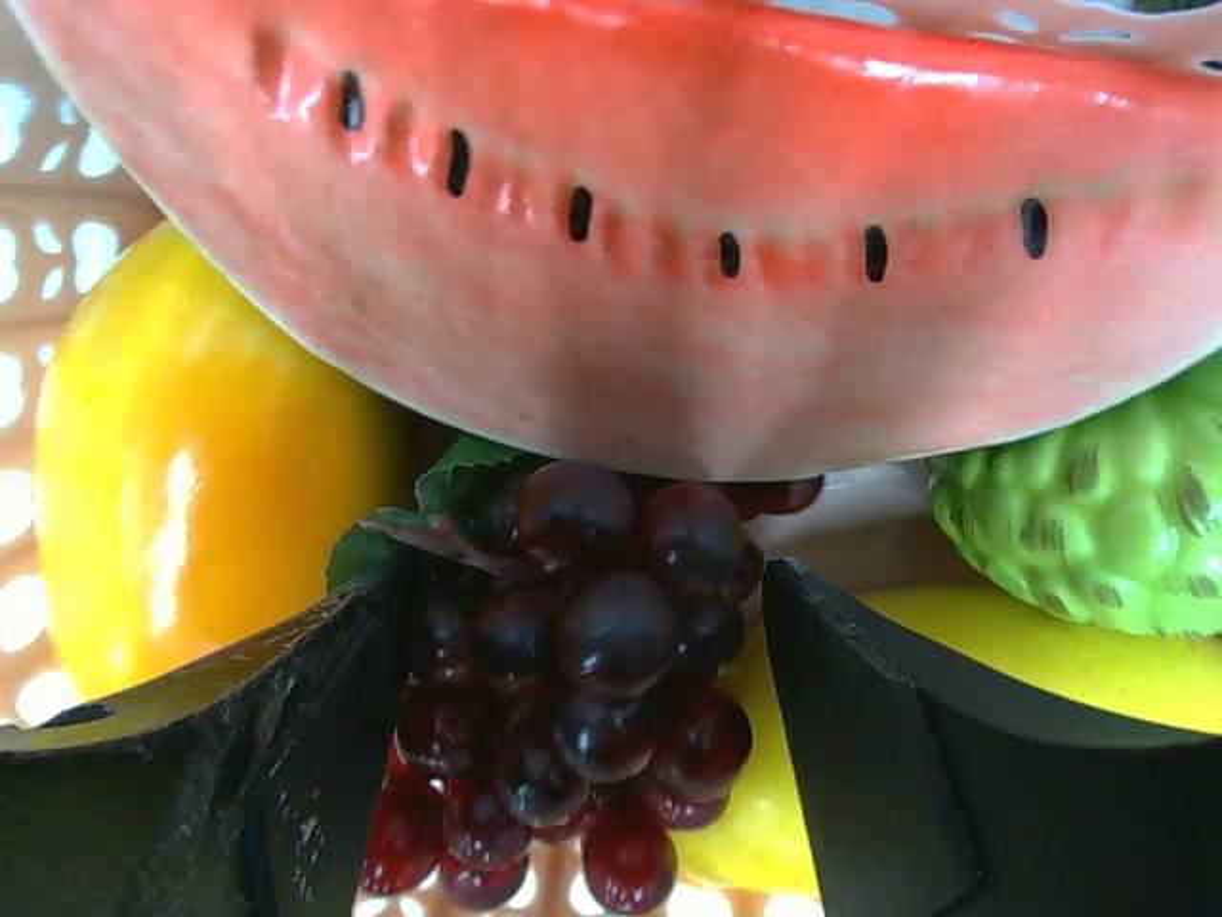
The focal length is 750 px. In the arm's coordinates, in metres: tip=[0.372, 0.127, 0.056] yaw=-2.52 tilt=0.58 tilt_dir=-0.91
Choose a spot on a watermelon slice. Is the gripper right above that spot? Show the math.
Watermelon slice: pixel (663, 237)
Going straight down, the gripper lands at: (592, 566)
Error right in the image: about 0.009 m
Error up in the image: about 0.062 m
Image right, in the arm's axes = (cos(yaw), sin(yaw)) = (cos(-2.52), sin(-2.52)) = (-0.813, -0.582)
Image up, in the arm's axes = (-sin(yaw), cos(yaw)) = (0.582, -0.813)
Move = error right * image right + error up * image up = 0.009 * (-0.813, -0.582) + 0.062 * (0.582, -0.813) = (0.029, -0.056) m
Goal = tip + move = (0.372, 0.127) + (0.029, -0.056) = (0.401, 0.071) m
Length of the move = sqrt(0.029^2 + (-0.056)^2) = 0.063 m
Lined up (within 0.02 m)? 0.063 >= 0.02, so no
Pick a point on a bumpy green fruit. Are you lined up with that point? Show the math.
Bumpy green fruit: pixel (1138, 469)
Going straight down, the gripper lands at: (592, 566)
Error right in the image: about 0.079 m
Error up in the image: about 0.032 m
Image right, in the arm's axes = (cos(yaw), sin(yaw)) = (cos(-2.52), sin(-2.52)) = (-0.813, -0.582)
Image up, in the arm's axes = (-sin(yaw), cos(yaw)) = (0.582, -0.813)
Move = error right * image right + error up * image up = 0.079 * (-0.813, -0.582) + 0.032 * (0.582, -0.813) = (-0.046, -0.072) m
Goal = tip + move = (0.372, 0.127) + (-0.046, -0.072) = (0.326, 0.055) m
Length of the move = sqrt((-0.046)^2 + (-0.072)^2) = 0.085 m
Lined up (within 0.02 m)? 0.085 >= 0.02, so no
